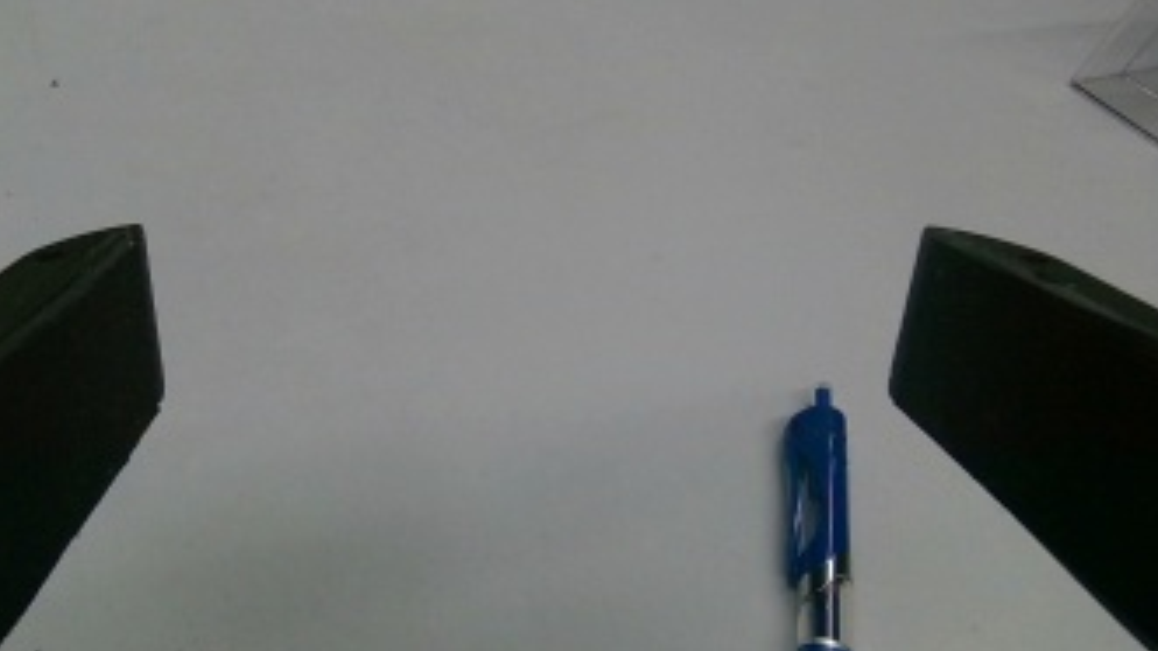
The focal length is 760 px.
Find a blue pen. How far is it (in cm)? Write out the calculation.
Location: (816, 551)
Edge pixels: (787, 526), (843, 524)
Size in the image = sqrt((843 - 787)^2 + (526 - 524)^2) = 56 px
Actual size ≈ 1.3 cm
Distance from the camera = focal length * actual size / size in the image = 760 * 1.3 / 56 = 17.6 cm
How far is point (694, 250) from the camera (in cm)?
26.0
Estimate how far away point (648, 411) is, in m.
0.210
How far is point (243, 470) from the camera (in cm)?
18.0
